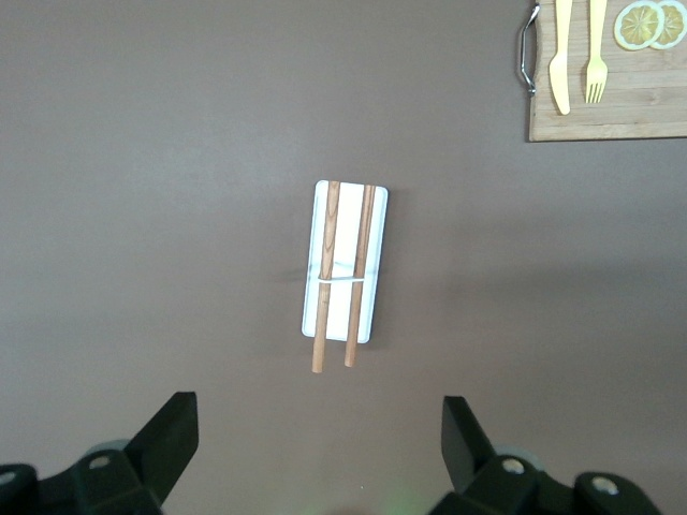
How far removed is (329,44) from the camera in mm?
584

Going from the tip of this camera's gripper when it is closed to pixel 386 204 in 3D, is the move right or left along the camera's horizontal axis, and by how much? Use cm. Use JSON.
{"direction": "right", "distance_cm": 7.0}

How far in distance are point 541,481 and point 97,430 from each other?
0.801 meters

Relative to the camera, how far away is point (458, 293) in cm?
63.5

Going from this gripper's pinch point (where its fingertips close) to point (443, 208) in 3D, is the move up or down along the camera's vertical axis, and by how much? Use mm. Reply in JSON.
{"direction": "up", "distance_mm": 141}

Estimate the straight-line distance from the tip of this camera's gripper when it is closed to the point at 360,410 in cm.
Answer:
54.3

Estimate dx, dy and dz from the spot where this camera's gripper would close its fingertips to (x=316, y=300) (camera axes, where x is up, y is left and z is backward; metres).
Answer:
(0.004, 0.036, -0.461)

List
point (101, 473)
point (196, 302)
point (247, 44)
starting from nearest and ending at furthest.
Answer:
1. point (101, 473)
2. point (247, 44)
3. point (196, 302)

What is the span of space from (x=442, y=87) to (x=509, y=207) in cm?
19.8

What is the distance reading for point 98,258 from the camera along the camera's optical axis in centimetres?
65.2

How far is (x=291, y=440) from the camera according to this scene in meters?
0.691

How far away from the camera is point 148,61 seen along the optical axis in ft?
1.964

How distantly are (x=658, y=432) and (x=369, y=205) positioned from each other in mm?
588

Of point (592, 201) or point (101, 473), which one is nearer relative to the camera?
point (101, 473)

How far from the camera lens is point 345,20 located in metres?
0.577

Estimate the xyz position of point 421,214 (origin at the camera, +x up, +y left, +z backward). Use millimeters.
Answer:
(71, -110, -618)

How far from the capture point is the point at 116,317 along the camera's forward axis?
2.191 ft

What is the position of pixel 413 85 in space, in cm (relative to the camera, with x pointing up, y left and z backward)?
(25.1, -9.5, -58.7)

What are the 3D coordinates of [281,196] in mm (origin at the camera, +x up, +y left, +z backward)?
(98, 97, -623)

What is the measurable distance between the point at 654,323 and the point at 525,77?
0.417m

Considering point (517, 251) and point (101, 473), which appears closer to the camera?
point (101, 473)

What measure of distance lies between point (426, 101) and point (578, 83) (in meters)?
0.206

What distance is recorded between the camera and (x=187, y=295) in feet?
2.153

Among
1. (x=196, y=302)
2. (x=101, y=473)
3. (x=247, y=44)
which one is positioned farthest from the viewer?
(x=196, y=302)

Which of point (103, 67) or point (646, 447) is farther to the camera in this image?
point (646, 447)

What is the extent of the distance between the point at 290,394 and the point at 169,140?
0.438 meters

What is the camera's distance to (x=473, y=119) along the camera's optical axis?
59.1 cm
